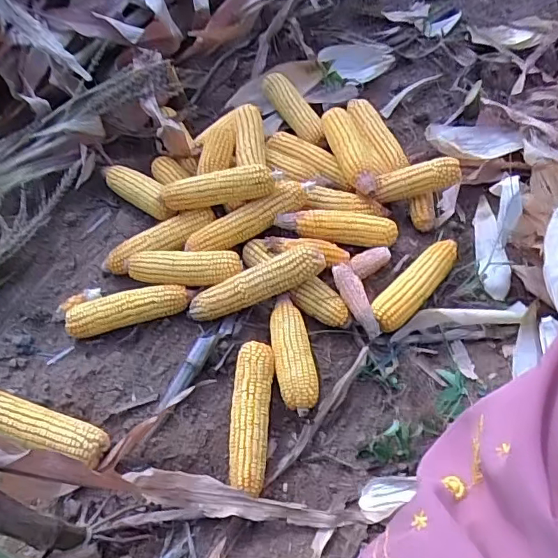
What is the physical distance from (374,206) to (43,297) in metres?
0.592

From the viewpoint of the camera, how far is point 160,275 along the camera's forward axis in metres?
0.821

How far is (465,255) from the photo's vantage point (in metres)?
0.905

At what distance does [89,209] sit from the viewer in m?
0.989

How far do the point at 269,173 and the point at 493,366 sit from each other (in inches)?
17.95

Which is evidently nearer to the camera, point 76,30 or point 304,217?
point 304,217

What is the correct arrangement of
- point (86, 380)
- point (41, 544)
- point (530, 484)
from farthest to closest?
point (86, 380) → point (41, 544) → point (530, 484)

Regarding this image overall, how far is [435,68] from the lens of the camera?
3.737 ft

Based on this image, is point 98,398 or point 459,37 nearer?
point 98,398

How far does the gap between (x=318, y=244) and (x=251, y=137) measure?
0.258m

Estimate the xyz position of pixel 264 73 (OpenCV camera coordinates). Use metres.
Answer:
(-0.030, -0.433, 1.079)

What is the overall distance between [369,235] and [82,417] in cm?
52.5

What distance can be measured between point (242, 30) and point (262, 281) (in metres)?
0.666

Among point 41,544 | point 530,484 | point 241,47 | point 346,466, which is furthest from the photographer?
point 241,47

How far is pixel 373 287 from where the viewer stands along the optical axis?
84.9 centimetres

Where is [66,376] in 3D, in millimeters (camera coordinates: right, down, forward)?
(-325, 149, 784)

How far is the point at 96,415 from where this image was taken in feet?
2.447

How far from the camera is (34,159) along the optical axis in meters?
0.964

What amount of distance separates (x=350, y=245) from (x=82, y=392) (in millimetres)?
476

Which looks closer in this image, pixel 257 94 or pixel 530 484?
pixel 530 484

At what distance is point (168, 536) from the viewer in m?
0.657

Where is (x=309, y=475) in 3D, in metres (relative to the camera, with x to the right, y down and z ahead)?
(0.041, 0.268, 0.695)

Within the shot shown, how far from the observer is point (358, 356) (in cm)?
74.0
